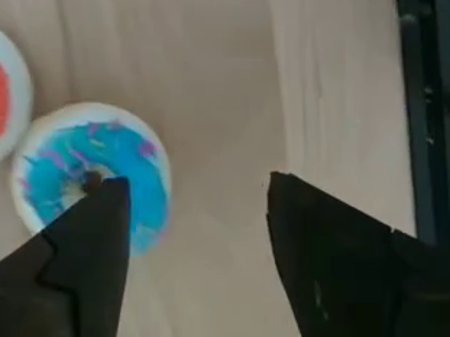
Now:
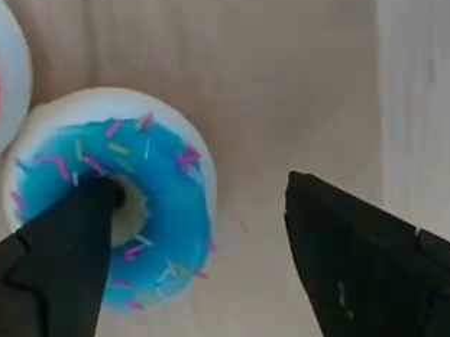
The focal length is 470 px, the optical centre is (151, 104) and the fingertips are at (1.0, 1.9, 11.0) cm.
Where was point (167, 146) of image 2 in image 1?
[131, 141]
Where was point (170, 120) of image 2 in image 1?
[132, 123]
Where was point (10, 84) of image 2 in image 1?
[17, 100]
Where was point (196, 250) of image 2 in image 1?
[156, 215]
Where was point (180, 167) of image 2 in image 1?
[141, 154]
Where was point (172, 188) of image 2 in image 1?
[137, 170]
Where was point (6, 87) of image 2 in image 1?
[15, 102]
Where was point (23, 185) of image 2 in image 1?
[30, 174]
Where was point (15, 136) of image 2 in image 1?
[21, 137]
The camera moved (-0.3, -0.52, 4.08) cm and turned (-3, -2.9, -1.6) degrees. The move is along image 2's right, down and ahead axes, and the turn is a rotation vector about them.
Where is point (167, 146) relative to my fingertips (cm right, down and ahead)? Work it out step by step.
In image 1: (131, 141)
Lens distortion: small
Without the rotation = (131, 141) rotated by (3, 2.9, 1.6) degrees = (154, 116)
Shift in y = 116 - 146 = -30 px
Pixels from centre = 116 - 104 = 12 px
Depth = (focal length × move down - pixels from centre × move ahead) / shift = (470 × (-0.52) - 12 × 4.08) / (-30) = (-244.4 - 48.96) / (-30) = -293.36 / (-30) = 9.8 cm
Right of the camera = (x - centre x) × depth / focal length = (167 - 151) × 9.8 / 470 = 0.3 cm
Down from the camera = (y - centre y) × depth / focal length = (146 - 104) × 9.8 / 470 = 0.9 cm
Offset = (right, down, depth) - fingertips = (0.3, 0.9, 9.8) - (1.0, 1.9, 11.0) = (-0.7, -1.0, -1.2) cm
Between the fingers? maybe
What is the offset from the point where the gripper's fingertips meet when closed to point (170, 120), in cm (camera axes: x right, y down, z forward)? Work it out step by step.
In image 1: (132, 123)
Lens distortion: small
Without the rotation = (132, 123) rotated by (3, 2.9, 1.6) degrees = (156, 98)
Shift in y = 98 - 120 = -22 px
Pixels from centre = 98 - 104 = -6 px
Depth = (focal length × move down - pixels from centre × move ahead) / shift = (470 × (-0.52) - (-6) × 4.08) / (-22) = (-244.4 - (-24.48)) / (-22) = -219.92 / (-22) = 10.0 cm
Right of the camera = (x - centre x) × depth / focal length = (170 - 151) × 10.0 / 470 = 0.4 cm
Down from the camera = (y - centre y) × depth / focal length = (120 - 104) × 10.0 / 470 = 0.3 cm
Offset = (right, down, depth) - fingertips = (0.4, 0.3, 10.0) - (1.0, 1.9, 11.0) = (-0.6, -1.6, -1.0) cm
Between the fingers? no
